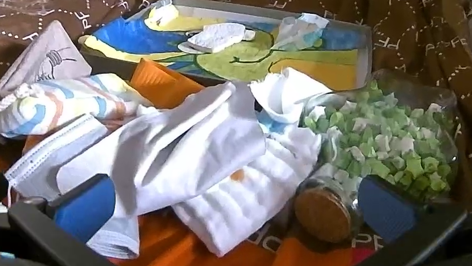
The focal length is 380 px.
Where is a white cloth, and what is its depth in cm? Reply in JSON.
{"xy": [236, 207], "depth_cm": 25.1}
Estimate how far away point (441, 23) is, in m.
0.544
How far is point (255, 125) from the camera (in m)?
0.285
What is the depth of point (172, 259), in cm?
22.6
